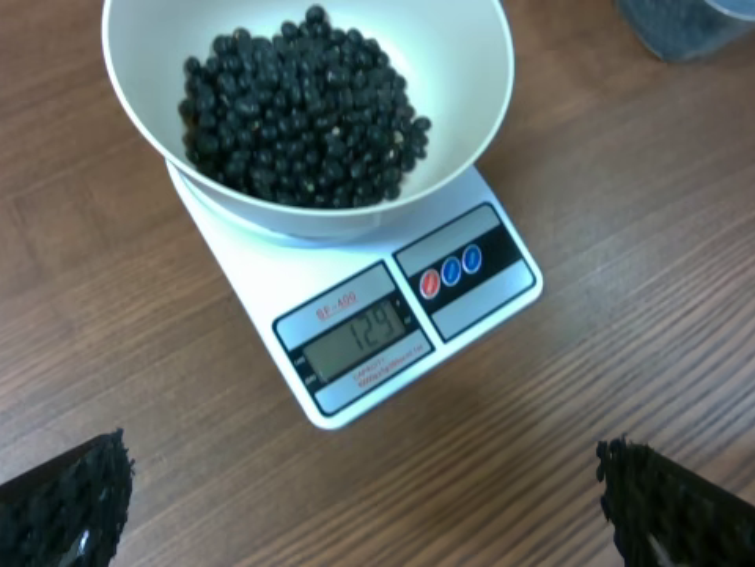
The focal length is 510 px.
<question>Does the white bowl at (482,104) sit on the left-hand side of the gripper in this picture?
A) Yes B) No</question>
<answer>B</answer>
<question>Tell me the distance from the viewpoint to the white scale at (365,334).
A) 0.26 m B) 0.12 m</question>
<answer>A</answer>
<question>What is the projected distance from the fingertips to the white bowl at (482,104) along the approach direction?
A) 0.17 m B) 0.31 m</question>
<answer>A</answer>
<question>What is the up/down distance the TCP must travel in the tool frame to align with the white bowl at (482,104)?
A) down 0.04 m B) up 0.04 m</question>
<answer>B</answer>
